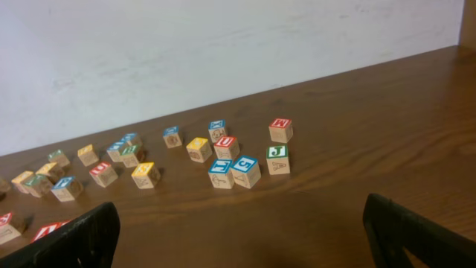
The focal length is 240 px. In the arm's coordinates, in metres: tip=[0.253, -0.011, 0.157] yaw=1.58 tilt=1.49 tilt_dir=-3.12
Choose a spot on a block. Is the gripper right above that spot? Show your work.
Block: pixel (245, 167)
Spot straight below the gripper: below the picture
Offset right in the picture ~ -0.018 m
Offset up in the picture ~ 0.204 m
Picture right, in the arm's axes = (cos(yaw), sin(yaw)) = (cos(1.58), sin(1.58)) = (-0.009, 1.000)
Picture up, in the arm's axes = (-sin(yaw), cos(yaw)) = (-1.000, -0.009)
Move = offset right * picture right + offset up * picture up = -0.018 * (-0.009, 1.000) + 0.204 * (-1.000, -0.009) = (-0.204, -0.020) m
Target = tip + move = (0.253, -0.011) + (-0.204, -0.020) = (0.049, -0.031) m
Distance to move = sqrt((-0.204)**2 + (-0.020)**2) = 0.205 m
Lined up (within 0.02 m)? 0.205 >= 0.02, so no
